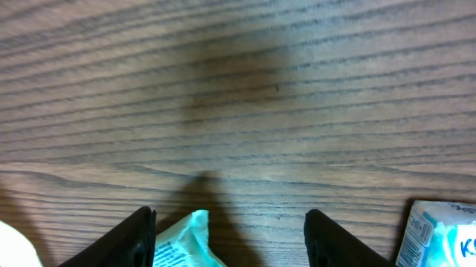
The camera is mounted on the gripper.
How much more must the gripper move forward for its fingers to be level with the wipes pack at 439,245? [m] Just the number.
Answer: 0.008
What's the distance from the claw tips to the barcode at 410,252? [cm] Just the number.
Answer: 10.1
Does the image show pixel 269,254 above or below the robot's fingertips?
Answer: below
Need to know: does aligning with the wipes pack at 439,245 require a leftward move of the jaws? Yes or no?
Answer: no
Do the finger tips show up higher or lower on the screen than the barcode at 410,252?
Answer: higher
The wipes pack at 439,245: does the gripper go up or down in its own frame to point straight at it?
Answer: down
